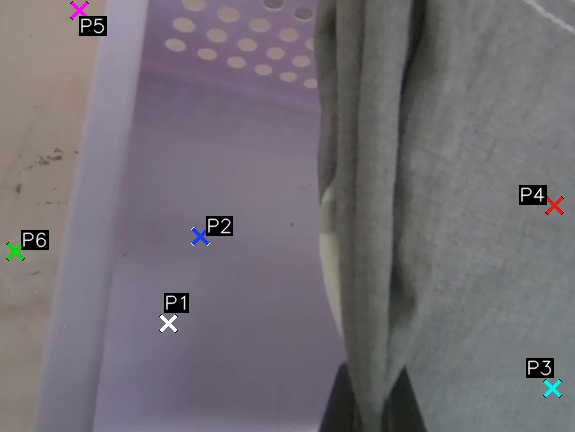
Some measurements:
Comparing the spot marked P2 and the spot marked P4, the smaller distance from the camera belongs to the spot marked P4.
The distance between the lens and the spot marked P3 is 4.9 inches.
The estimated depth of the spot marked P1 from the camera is 7.8 inches.
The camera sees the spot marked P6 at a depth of 7.2 inches.
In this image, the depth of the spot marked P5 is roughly 8.2 inches.
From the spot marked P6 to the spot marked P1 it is 2.4 inches.
